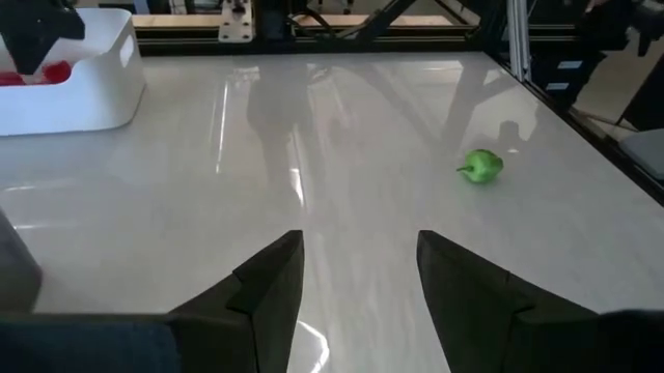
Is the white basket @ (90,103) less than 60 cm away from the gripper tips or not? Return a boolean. True
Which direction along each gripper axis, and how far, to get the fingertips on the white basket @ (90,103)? 24.9 cm to the left, 2.4 cm up, 23.7 cm forward
